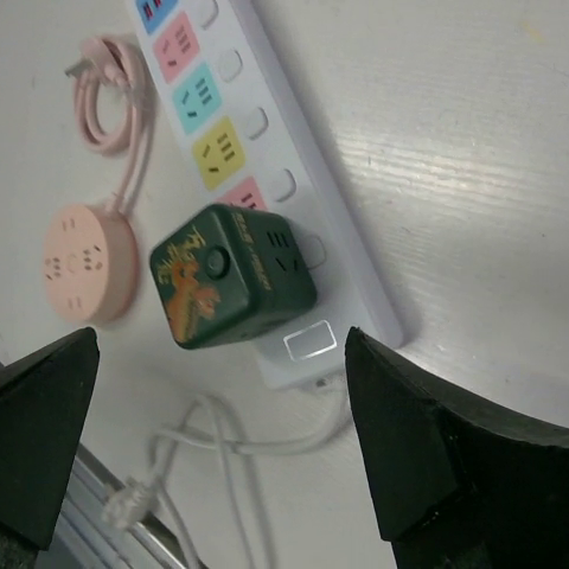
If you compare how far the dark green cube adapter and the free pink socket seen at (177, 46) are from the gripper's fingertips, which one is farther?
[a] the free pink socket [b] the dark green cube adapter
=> [a] the free pink socket
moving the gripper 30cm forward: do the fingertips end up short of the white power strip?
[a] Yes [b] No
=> [b] No
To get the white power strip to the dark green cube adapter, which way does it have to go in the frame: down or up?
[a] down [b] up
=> [a] down
